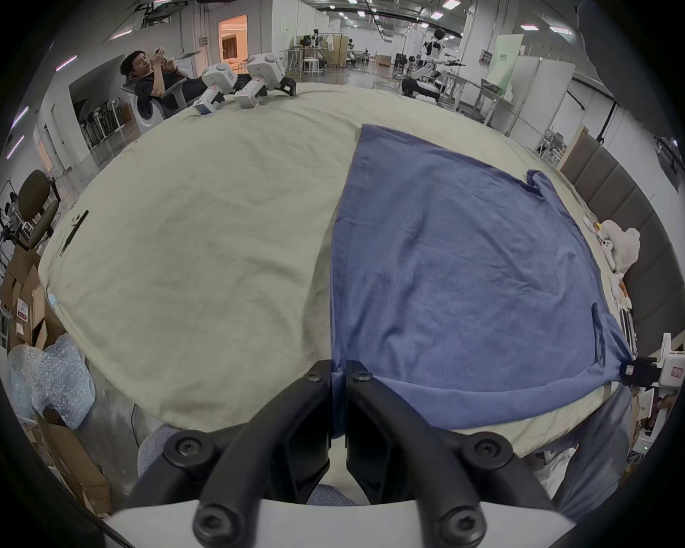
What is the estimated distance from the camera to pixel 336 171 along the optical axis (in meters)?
0.263

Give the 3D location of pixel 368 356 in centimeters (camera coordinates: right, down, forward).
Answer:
(1.9, 5.9, 14.2)

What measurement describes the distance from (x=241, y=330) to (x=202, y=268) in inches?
2.99

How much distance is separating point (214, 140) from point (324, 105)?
31.9cm

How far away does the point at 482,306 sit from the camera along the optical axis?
0.588 ft

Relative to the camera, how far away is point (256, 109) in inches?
16.74

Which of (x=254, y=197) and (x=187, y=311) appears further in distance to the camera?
(x=254, y=197)

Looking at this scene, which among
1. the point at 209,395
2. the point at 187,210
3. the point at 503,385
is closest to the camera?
the point at 209,395

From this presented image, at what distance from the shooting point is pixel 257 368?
133 millimetres

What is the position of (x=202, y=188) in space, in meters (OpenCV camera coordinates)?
(-0.192, -0.117, 0.227)

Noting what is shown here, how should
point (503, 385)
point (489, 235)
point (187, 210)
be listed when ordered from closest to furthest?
point (503, 385), point (187, 210), point (489, 235)

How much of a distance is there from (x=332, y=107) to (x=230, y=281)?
1.787 feet

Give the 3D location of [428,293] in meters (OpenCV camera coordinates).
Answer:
(0.078, 0.018, 0.177)

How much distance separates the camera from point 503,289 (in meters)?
0.193

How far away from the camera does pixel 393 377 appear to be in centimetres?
13.6

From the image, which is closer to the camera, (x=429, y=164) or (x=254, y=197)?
(x=254, y=197)

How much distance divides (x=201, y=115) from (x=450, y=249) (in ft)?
2.584

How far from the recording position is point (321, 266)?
181 mm

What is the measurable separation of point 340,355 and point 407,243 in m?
0.127

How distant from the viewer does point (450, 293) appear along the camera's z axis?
0.181 m

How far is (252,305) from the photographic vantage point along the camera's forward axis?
157mm

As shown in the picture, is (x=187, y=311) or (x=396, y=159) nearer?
(x=187, y=311)

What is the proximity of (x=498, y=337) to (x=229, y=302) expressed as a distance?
253 millimetres
